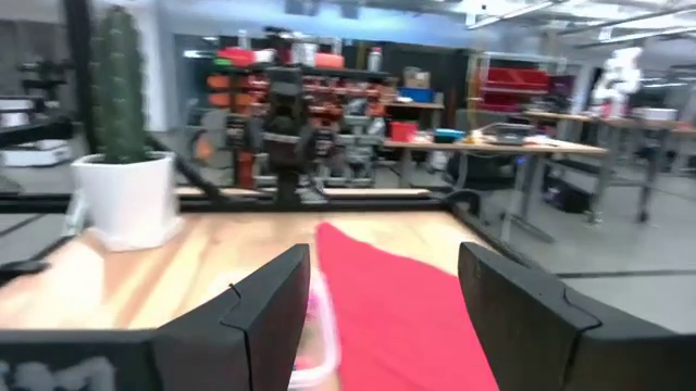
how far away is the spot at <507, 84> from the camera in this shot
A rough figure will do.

481 cm

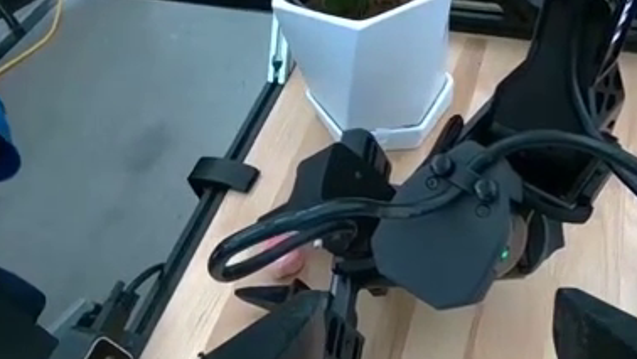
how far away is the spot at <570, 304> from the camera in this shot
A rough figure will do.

9 cm

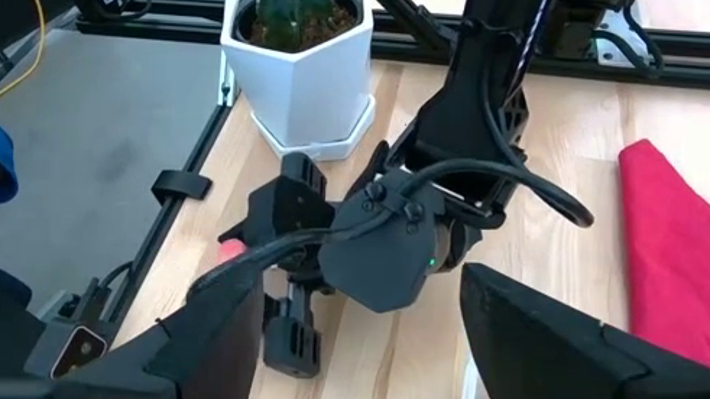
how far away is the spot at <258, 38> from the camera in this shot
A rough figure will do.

41 cm

